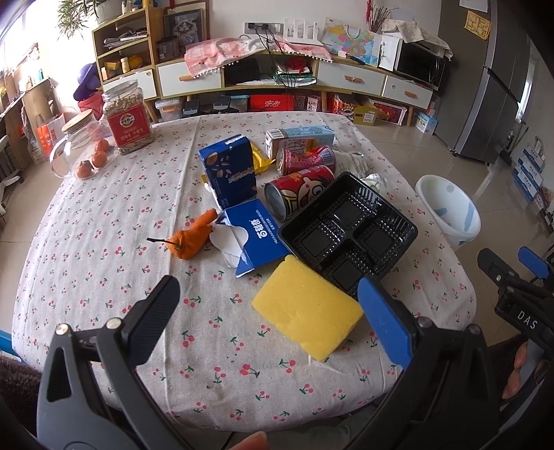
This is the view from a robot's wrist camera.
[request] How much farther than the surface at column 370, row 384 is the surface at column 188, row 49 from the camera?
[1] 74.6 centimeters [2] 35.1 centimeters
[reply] 1
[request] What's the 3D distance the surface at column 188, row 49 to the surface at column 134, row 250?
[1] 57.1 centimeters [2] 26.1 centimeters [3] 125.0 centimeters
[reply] 3
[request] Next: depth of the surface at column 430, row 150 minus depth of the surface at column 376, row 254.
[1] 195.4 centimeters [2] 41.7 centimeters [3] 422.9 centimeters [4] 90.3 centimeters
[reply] 4
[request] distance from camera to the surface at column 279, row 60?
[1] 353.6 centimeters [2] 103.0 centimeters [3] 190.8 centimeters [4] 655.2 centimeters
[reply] 2
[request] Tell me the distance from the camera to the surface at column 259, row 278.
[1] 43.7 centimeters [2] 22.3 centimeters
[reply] 2
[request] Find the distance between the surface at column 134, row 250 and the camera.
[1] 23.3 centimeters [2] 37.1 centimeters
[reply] 1
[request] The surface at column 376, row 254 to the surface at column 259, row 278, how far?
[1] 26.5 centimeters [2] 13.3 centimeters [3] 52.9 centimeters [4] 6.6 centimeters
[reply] 2
